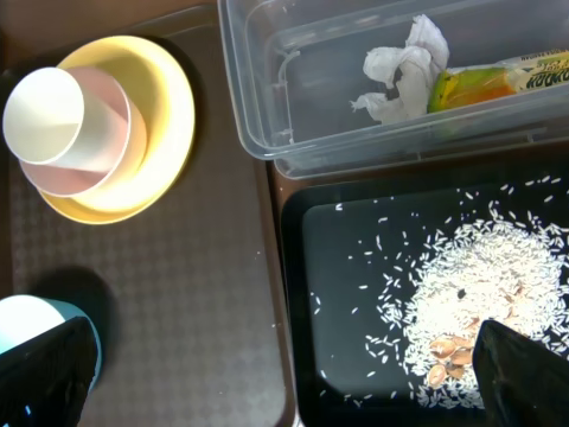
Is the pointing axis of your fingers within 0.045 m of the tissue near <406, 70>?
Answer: no
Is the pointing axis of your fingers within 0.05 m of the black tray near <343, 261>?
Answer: no
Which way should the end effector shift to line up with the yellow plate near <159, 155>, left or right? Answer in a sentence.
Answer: The yellow plate near <159, 155> is positioned to the gripper's left.
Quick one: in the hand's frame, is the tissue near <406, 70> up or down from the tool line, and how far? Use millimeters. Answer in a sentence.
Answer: The gripper's vertical error to the tissue near <406, 70>, expressed in its own frame, is 48 mm up.
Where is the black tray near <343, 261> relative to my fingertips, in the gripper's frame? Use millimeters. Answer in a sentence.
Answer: In the end effector's own frame, reaching the black tray near <343, 261> takes a move of 51 mm to the right, 98 mm down and 201 mm forward.
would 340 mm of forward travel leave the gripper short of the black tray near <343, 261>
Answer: no
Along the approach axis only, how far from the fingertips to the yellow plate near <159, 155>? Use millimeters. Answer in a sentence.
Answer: Measured along the approach axis, the fingertips are short of the yellow plate near <159, 155> by 281 mm.
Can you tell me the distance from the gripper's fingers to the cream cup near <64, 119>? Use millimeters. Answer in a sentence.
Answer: The gap between the jaw tips and the cream cup near <64, 119> is about 282 mm.
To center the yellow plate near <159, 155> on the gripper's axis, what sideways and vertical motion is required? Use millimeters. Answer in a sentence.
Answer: Aligning the claw with the yellow plate near <159, 155> in the gripper frame takes 116 mm to the left and 32 mm down.
